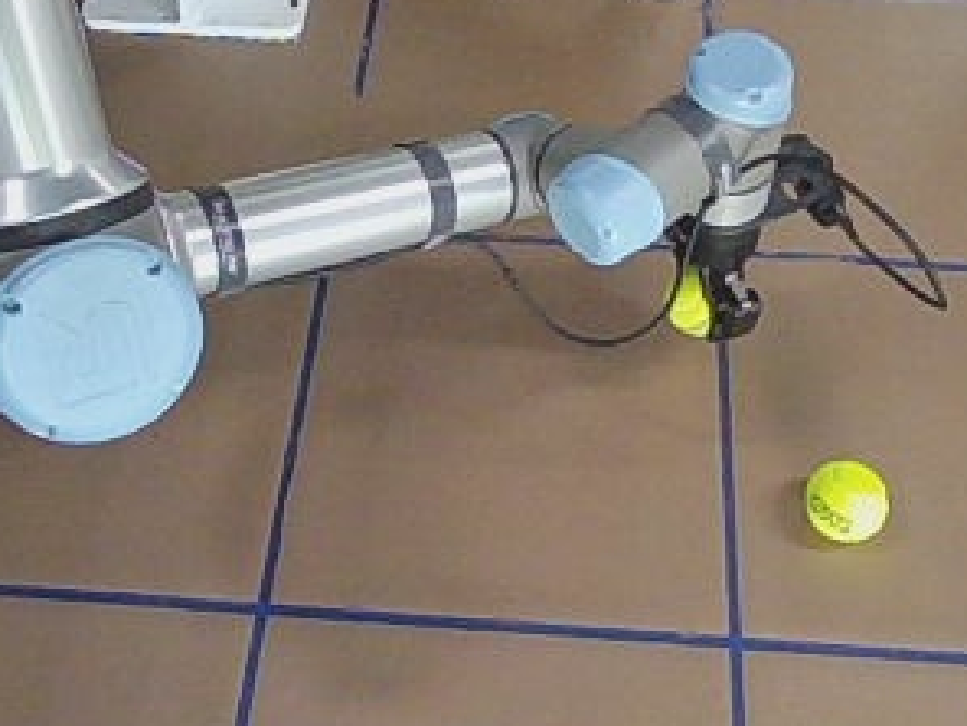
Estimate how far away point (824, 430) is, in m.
1.123
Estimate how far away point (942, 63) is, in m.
1.399
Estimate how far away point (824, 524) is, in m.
1.039
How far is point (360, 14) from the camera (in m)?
1.442
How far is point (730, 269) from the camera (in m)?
1.007
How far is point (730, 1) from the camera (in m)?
1.454
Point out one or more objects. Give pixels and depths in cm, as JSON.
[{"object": "yellow tennis ball", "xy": [847, 498], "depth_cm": 101.8}]
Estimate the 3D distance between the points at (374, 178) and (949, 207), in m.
0.694
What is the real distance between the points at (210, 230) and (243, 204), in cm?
3.1
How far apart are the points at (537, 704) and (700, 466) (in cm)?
26.1
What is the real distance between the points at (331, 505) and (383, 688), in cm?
17.2
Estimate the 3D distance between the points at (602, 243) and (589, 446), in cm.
33.3
